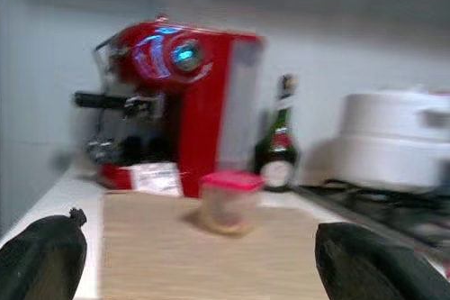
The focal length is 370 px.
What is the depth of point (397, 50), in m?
0.856
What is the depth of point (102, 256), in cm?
33.3
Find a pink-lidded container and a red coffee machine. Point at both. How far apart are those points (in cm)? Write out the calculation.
Pink-lidded container: at (229, 192), depth ~ 41.5 cm
Red coffee machine: at (190, 75), depth ~ 56.3 cm
Offset across the image ~ 18.5 cm
Depth offset = 56.3 - 41.5 = 14.8 cm
Total distance = sqrt(offset across the image**2 + depth offset**2) = sqrt(18.5**2 + 14.8**2) = 23.7 cm
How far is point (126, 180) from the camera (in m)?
0.583
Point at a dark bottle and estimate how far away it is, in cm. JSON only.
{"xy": [275, 151], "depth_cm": 73.1}
